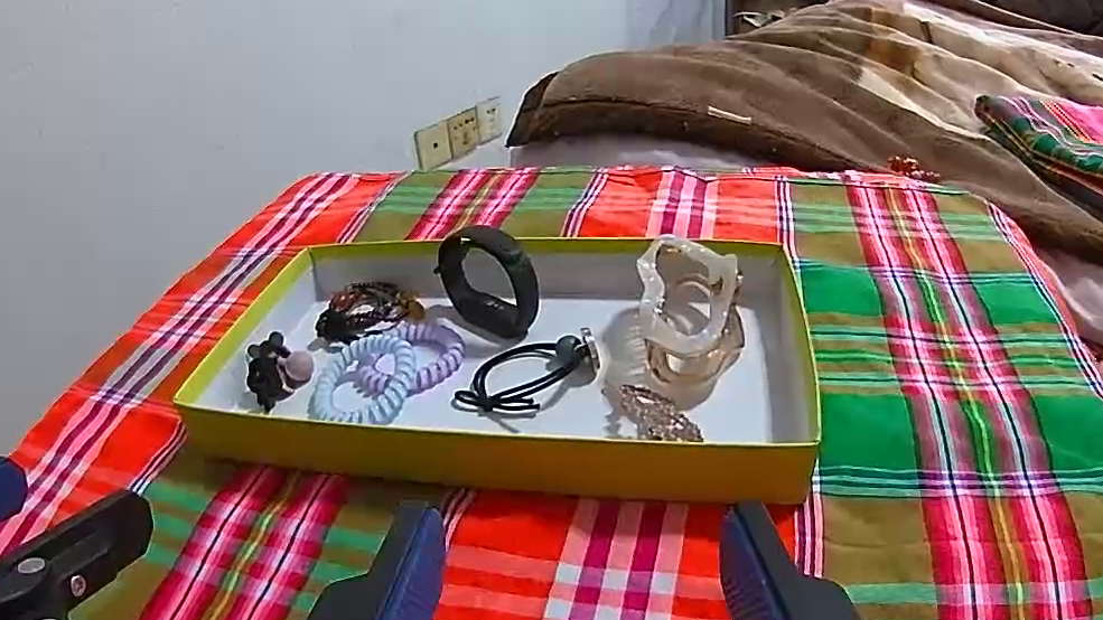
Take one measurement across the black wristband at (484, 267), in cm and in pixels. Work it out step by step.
Physical span ≈ 6.2 cm
Opposite edges: (466, 228), (517, 339)
Span in the image = √((517 − 466)² + (339 − 228)²) = 122 px
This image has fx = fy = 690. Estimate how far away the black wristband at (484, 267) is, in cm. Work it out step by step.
Depth = focal length × physical span / span in the image = 690 × 6.2 / 122 = 35.1 cm
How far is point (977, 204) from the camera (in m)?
0.44
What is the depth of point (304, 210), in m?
0.51
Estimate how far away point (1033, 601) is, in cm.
19.8
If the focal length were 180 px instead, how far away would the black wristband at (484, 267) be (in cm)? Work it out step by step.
Depth = focal length × physical span / span in the image = 180 × 6.2 / 122 = 9.1 cm
